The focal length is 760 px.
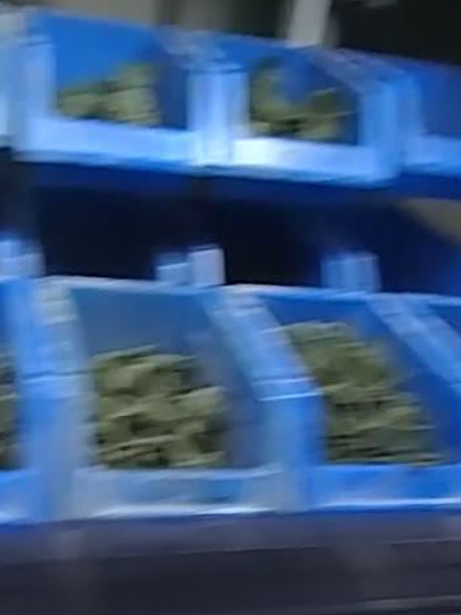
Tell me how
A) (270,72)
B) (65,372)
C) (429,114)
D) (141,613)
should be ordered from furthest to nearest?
(270,72)
(429,114)
(141,613)
(65,372)

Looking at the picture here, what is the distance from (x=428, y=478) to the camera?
42.8cm

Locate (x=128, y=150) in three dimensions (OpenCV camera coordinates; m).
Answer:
(-0.066, -0.099, 0.497)

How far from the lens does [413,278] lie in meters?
0.704

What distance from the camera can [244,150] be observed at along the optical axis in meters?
0.521

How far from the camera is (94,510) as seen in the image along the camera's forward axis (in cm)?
35.4

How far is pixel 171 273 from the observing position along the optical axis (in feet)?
1.868

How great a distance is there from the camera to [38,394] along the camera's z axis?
14.27 inches

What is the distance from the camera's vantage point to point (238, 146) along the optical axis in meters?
0.520

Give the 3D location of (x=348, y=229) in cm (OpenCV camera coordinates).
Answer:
(10.6, -6.9, 71.9)

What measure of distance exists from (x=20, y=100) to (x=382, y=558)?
1.359 ft

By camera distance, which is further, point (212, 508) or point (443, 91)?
point (443, 91)

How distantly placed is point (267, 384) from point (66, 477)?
0.121 m

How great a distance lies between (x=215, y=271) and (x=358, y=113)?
14.8 centimetres

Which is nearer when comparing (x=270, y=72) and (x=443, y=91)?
(x=443, y=91)

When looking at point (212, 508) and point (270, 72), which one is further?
point (270, 72)

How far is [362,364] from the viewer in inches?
18.93

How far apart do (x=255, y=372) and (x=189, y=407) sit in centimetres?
5.1

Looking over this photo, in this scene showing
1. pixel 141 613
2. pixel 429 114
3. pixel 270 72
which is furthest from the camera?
pixel 270 72

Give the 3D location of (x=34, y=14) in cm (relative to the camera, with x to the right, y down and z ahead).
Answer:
(-14.5, -21.3, 57.9)

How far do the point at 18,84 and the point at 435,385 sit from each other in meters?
0.310

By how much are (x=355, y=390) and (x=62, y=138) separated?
0.236m

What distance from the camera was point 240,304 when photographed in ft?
1.657
